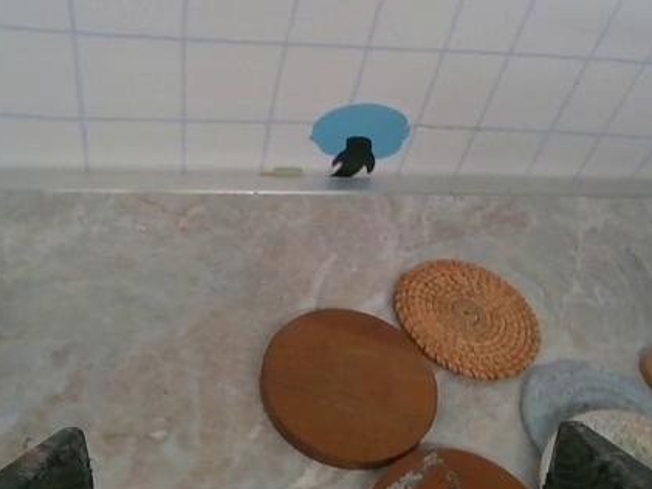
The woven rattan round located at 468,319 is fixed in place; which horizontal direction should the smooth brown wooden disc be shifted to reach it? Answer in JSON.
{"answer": "right"}
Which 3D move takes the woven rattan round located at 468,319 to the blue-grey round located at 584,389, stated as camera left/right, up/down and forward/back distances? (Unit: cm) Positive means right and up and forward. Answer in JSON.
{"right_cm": 7.2, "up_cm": -4.4, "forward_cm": -2.8}
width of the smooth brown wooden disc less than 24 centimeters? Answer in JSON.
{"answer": true}
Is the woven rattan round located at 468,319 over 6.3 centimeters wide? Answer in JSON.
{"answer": true}
